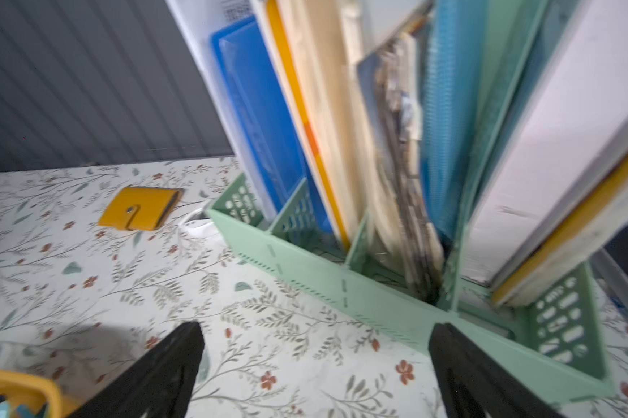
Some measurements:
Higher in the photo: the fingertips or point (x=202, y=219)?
Point (x=202, y=219).

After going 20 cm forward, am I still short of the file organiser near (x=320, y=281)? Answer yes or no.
No.

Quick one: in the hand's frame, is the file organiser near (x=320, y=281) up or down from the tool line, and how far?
8.8 cm down.

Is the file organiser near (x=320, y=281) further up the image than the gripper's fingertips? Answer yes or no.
Yes.

